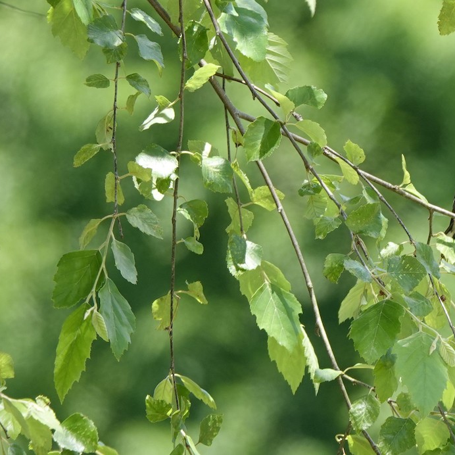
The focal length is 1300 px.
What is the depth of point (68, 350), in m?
1.221
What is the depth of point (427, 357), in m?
1.193
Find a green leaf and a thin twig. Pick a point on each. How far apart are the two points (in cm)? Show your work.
Green leaf: at (72, 350), depth: about 122.1 cm
Thin twig: at (232, 175), depth: about 124.1 cm
Difference across the image: about 22.3 cm
Depth difference = 124.1 - 122.1 = 2.0 cm
Total distance = sqrt(difference across the image^2 + depth difference^2) = sqrt(22.3^2 + 2.0^2) = 22.4 cm
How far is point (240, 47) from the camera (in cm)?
119.7
